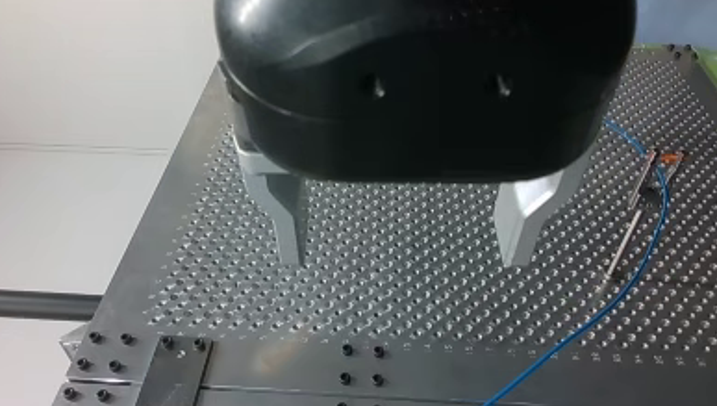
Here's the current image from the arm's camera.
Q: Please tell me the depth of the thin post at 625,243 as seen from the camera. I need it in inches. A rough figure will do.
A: ~23in
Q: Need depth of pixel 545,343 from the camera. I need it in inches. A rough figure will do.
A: ~21in
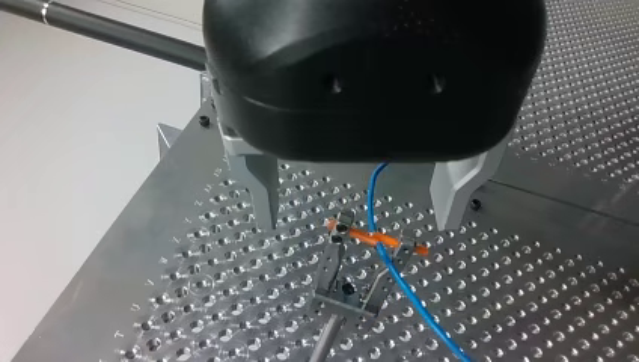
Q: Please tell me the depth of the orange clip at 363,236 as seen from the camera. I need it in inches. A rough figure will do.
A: ~7in
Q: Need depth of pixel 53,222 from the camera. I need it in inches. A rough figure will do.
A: ~48in
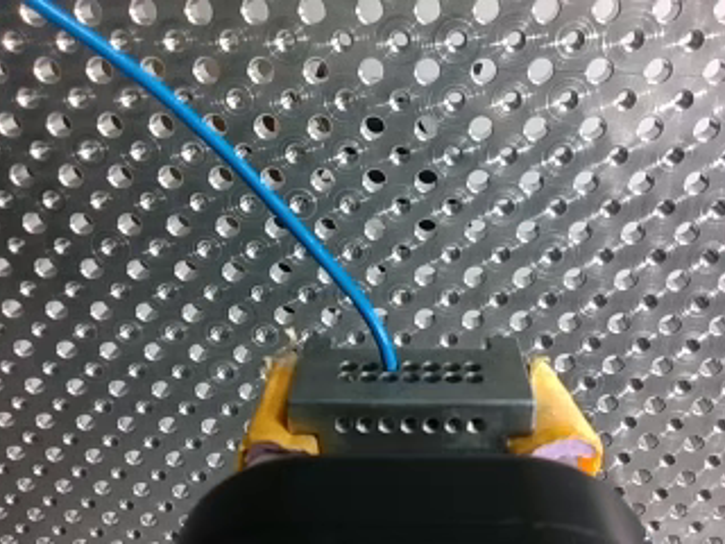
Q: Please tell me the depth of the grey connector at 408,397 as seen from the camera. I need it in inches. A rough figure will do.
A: ~4in
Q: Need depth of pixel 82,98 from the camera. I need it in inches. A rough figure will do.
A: ~11in
